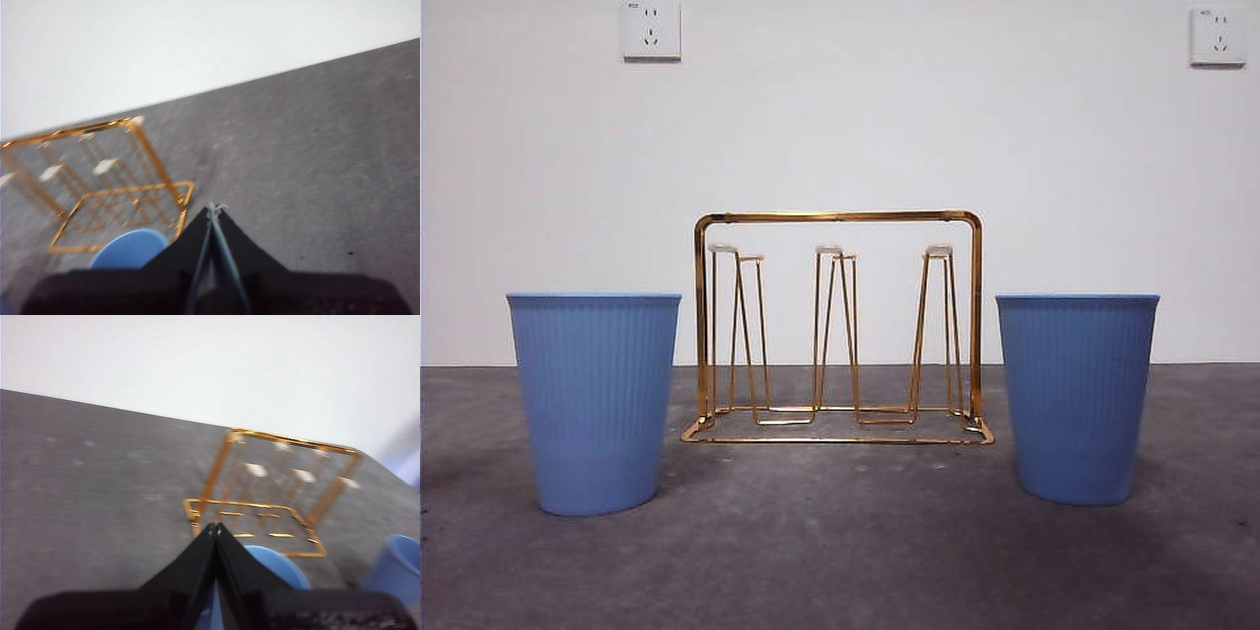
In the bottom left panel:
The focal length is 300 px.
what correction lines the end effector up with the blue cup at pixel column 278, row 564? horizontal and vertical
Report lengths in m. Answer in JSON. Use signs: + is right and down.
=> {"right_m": 0.064, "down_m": 0.120}
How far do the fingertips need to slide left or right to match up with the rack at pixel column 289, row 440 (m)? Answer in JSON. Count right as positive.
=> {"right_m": 0.102}
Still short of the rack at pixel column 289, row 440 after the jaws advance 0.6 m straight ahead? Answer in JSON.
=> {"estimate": false}
